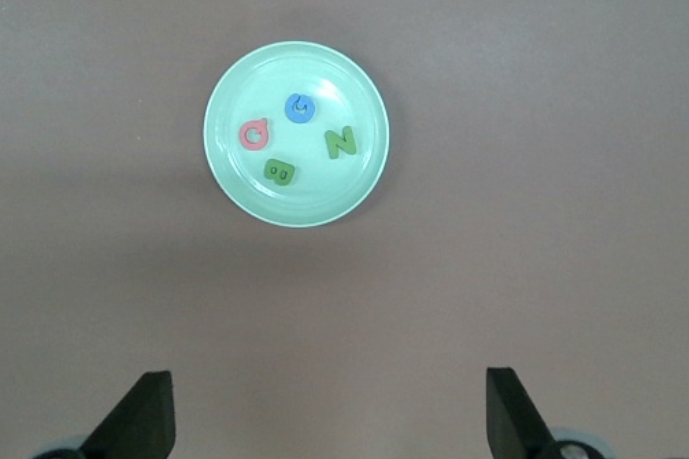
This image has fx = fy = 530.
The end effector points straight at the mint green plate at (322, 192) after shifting 3 centimeters to the left and 0 centimeters up.
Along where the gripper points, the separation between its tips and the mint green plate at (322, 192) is 43 centimeters.
